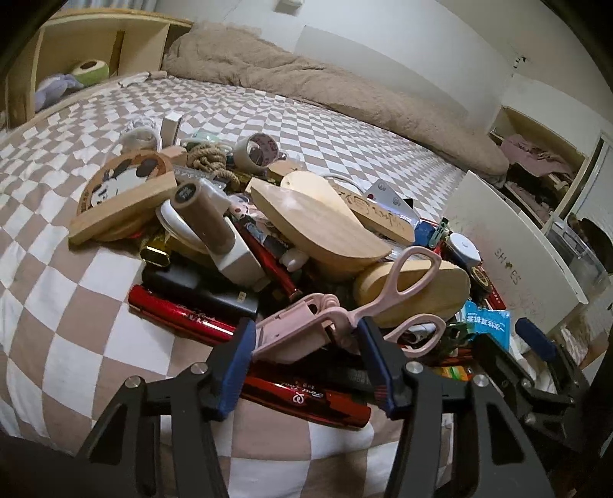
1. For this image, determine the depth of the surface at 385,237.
0.222 m.
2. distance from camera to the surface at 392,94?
0.846 m.
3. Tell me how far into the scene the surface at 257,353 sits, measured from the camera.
0.112 m.
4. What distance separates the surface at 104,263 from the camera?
0.120 m.
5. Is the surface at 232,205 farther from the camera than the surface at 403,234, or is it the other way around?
The surface at 403,234.
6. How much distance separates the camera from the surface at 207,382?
0.069 m.
